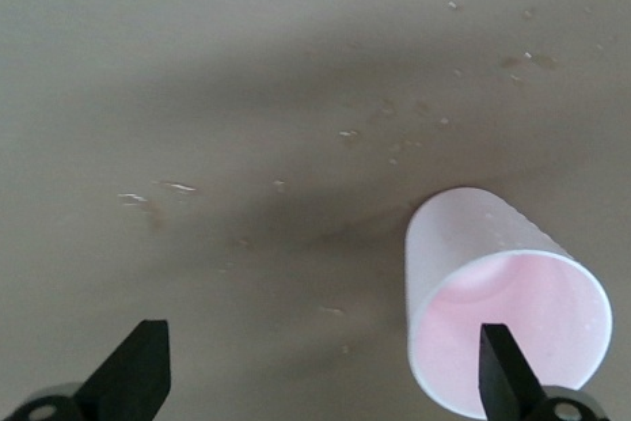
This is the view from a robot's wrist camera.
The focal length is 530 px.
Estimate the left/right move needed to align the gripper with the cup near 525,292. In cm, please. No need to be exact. 9 to the right
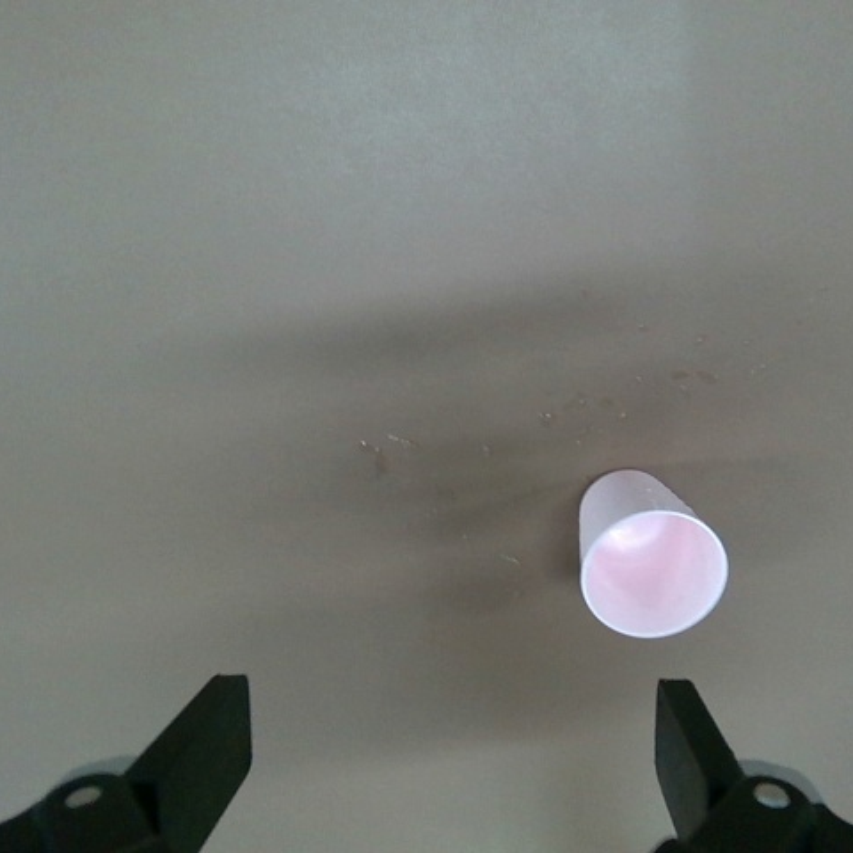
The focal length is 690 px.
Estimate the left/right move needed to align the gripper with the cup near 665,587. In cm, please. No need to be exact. 11 to the right
